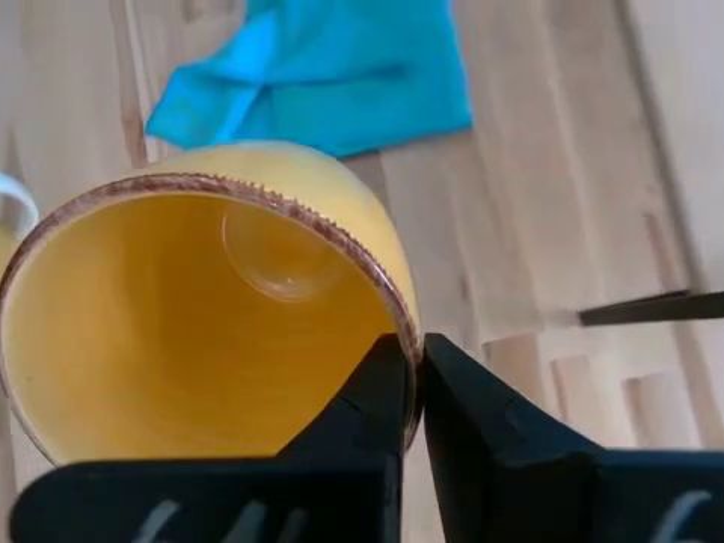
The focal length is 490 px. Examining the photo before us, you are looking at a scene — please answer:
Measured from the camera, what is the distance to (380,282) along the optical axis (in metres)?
0.086

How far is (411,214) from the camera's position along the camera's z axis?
1.174ft

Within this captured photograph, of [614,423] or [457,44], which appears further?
[457,44]

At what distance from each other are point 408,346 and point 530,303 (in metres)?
0.277

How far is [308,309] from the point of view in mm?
146

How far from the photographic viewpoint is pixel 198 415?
0.127 meters

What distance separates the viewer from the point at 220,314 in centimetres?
14.4

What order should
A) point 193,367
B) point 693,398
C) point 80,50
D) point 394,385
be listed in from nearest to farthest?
point 394,385, point 193,367, point 693,398, point 80,50

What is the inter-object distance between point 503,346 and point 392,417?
296mm

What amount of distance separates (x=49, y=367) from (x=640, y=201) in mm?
368

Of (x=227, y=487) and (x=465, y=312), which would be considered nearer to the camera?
(x=227, y=487)

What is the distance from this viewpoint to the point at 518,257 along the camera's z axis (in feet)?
1.149

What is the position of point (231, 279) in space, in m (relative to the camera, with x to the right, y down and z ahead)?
(-0.039, 0.002, 0.147)

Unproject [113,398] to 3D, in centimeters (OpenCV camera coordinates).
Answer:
(-6.0, 3.1, 11.8)

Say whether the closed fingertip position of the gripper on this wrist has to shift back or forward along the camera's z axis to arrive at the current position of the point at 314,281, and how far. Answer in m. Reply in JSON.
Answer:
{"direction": "forward", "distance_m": 0.037}

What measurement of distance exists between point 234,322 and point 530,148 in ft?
0.938

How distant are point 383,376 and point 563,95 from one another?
34.5 centimetres

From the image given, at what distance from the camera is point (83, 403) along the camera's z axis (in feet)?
0.369

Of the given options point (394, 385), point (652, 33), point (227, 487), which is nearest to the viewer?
point (227, 487)

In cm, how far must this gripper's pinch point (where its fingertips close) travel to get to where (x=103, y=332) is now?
7.6

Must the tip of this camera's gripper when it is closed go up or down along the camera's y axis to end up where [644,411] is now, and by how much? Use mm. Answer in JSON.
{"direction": "down", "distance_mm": 80}

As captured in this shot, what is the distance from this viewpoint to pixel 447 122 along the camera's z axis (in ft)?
1.155

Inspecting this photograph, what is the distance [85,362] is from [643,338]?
349mm

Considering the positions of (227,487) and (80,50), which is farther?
(80,50)

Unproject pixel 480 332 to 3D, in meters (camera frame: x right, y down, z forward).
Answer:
(0.085, 0.044, 0.348)

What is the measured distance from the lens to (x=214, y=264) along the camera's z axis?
0.471ft

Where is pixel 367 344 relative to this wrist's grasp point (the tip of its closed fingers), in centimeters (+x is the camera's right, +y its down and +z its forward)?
(-1.1, 0.1, 1.9)
